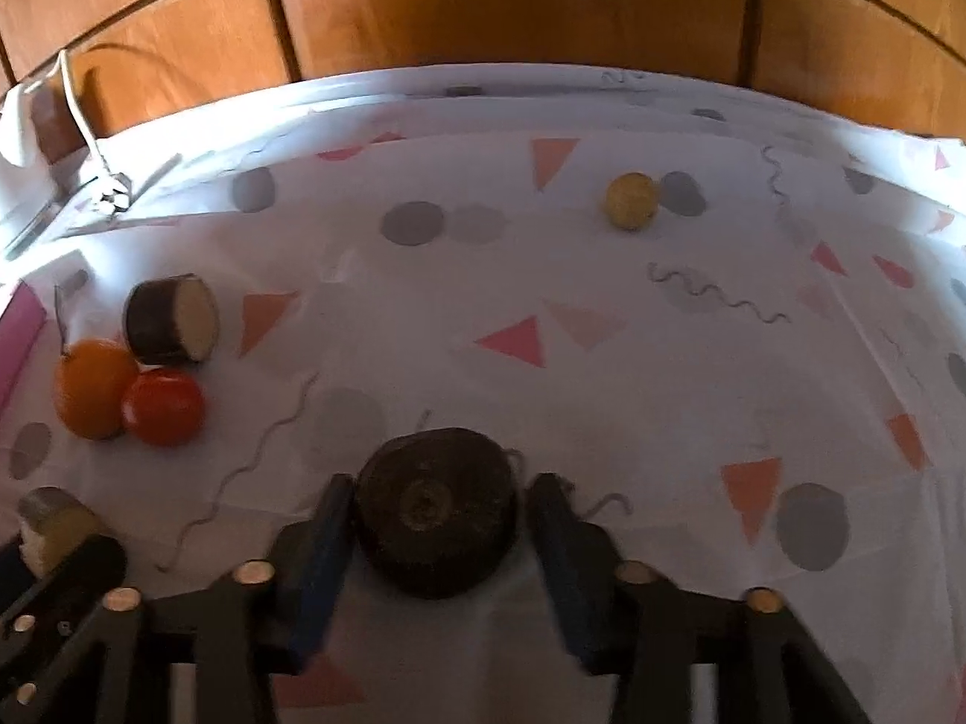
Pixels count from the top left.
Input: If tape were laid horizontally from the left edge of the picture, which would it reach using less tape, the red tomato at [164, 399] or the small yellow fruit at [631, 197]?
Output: the red tomato
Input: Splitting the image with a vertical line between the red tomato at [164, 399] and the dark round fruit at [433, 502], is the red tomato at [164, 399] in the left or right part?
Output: left
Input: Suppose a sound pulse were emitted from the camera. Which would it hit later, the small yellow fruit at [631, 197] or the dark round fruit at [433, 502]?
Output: the small yellow fruit
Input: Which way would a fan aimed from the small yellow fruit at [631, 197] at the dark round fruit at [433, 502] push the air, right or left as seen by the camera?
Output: left
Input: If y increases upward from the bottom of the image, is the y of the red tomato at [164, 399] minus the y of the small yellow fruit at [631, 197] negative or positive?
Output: negative
